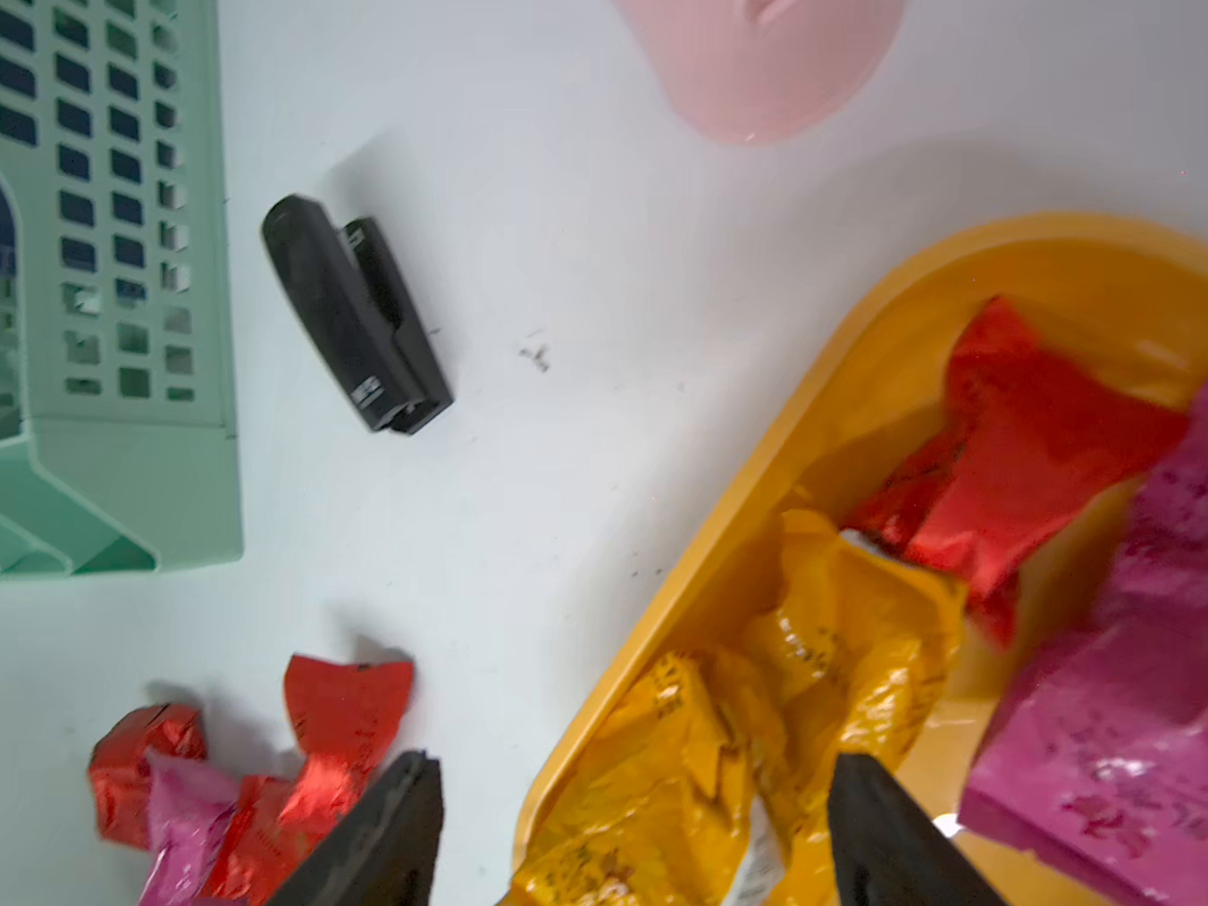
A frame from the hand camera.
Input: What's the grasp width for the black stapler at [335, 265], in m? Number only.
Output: 0.046
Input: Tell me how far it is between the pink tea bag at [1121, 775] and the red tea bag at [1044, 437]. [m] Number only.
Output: 0.071
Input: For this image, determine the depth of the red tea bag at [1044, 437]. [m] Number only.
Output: 0.143
